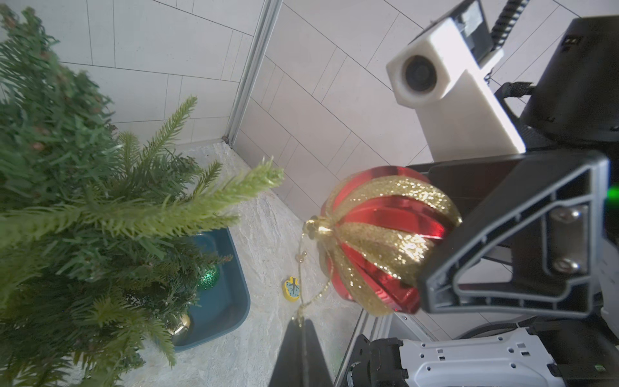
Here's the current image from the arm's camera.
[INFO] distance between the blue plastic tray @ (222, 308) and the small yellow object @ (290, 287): 7 inches.
